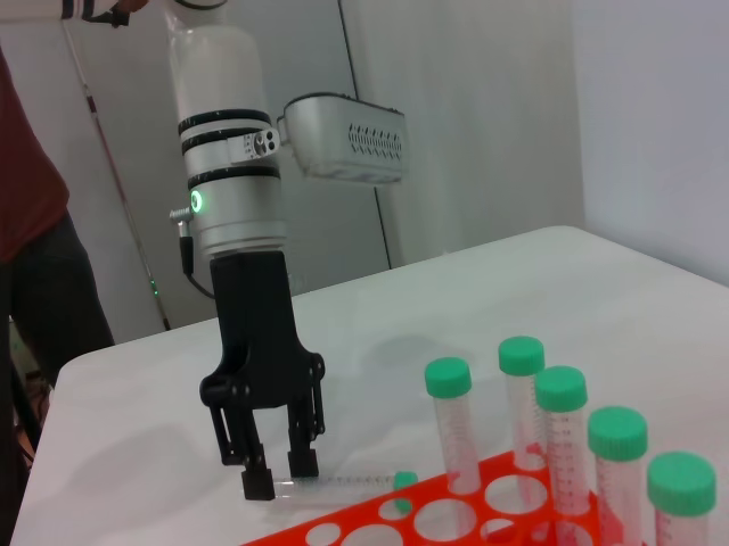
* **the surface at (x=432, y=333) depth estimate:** 63.7 cm
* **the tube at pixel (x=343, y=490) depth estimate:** 44.3 cm
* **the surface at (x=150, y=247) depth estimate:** 197.1 cm
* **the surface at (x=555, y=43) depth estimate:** 102.9 cm
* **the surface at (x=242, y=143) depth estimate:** 39.1 cm
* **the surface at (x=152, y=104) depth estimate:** 183.5 cm
